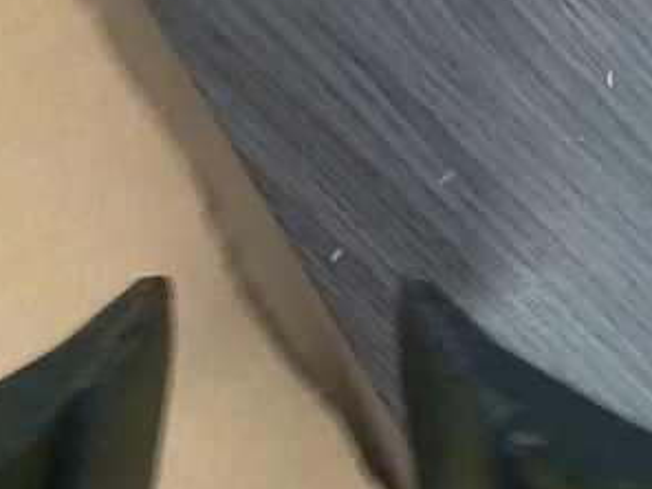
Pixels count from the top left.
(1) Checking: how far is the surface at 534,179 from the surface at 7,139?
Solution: about 0.107 metres
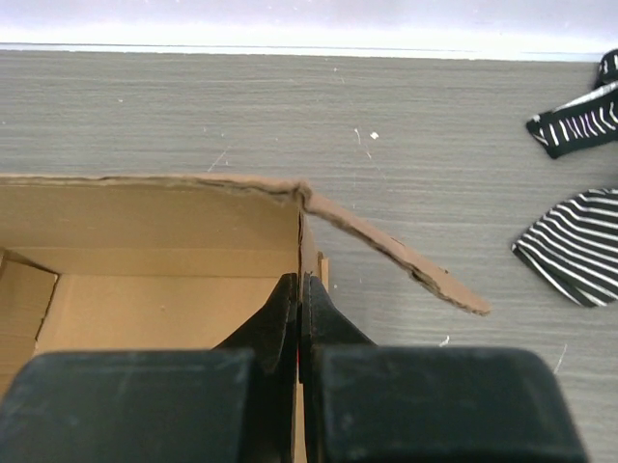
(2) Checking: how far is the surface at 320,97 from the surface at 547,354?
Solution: about 0.322 metres
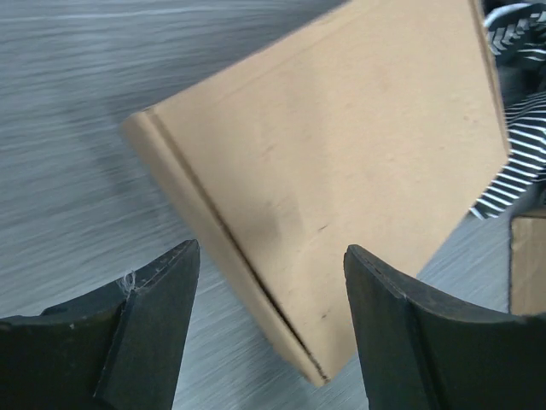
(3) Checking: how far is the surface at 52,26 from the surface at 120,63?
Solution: about 0.033 metres
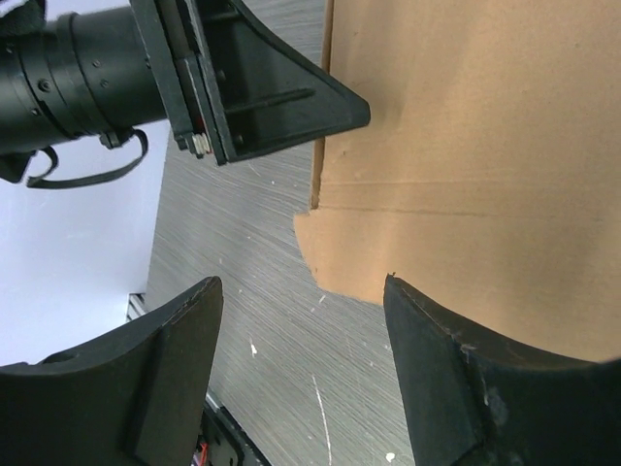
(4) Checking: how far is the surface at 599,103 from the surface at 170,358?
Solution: about 0.185 metres
